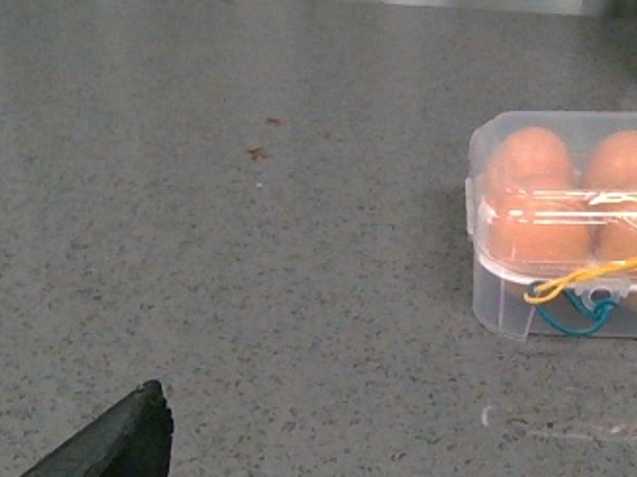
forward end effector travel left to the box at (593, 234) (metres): 0.19
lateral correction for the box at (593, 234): right
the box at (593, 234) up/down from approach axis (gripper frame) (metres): down 0.08
